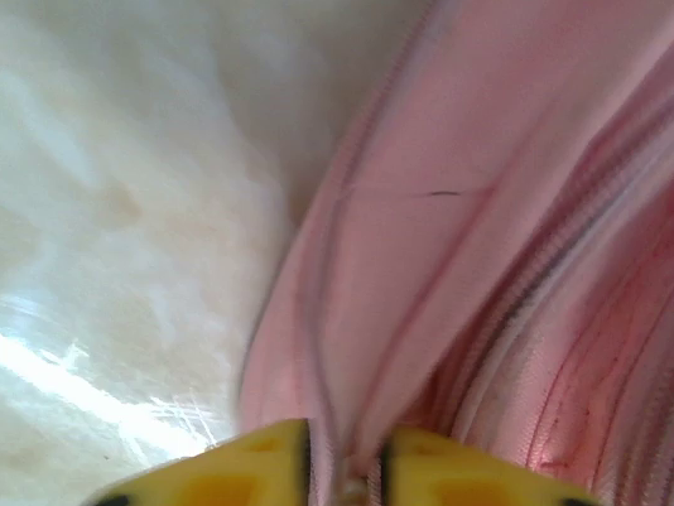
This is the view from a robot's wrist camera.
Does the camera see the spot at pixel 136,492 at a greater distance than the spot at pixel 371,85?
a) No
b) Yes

a)

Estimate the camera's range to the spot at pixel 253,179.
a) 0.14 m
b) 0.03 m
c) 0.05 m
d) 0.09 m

a)

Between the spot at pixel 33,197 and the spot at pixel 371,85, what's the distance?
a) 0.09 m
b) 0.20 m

a)

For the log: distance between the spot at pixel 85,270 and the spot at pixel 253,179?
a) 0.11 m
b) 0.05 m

b)

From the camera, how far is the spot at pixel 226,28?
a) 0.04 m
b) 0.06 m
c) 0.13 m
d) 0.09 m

c)

